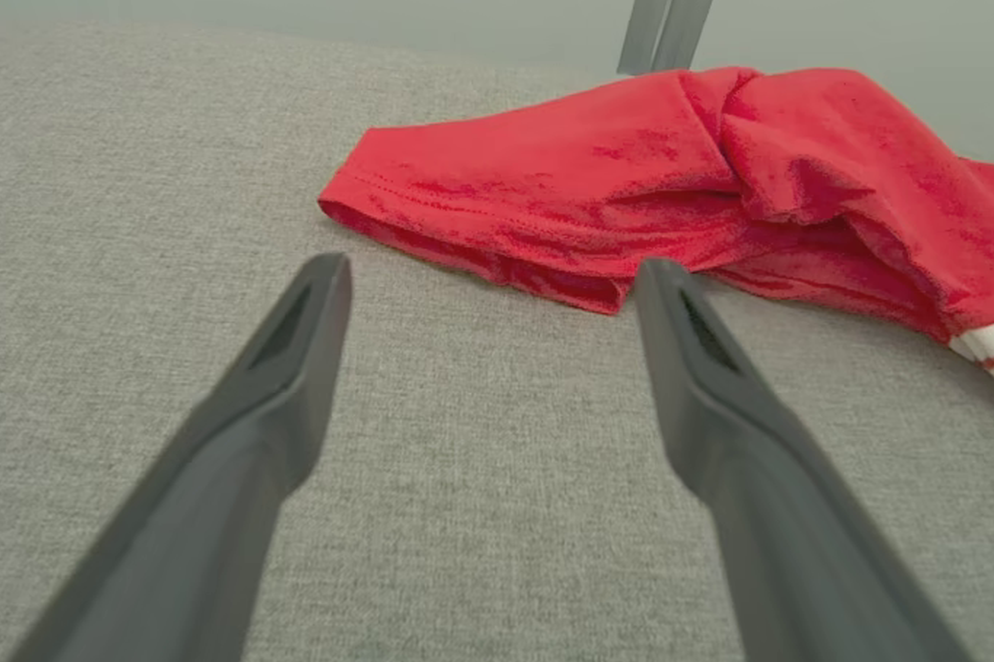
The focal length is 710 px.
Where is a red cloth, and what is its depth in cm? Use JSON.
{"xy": [772, 179], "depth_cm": 23.0}
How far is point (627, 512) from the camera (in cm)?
18.8
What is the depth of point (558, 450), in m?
0.200
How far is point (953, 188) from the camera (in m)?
0.241
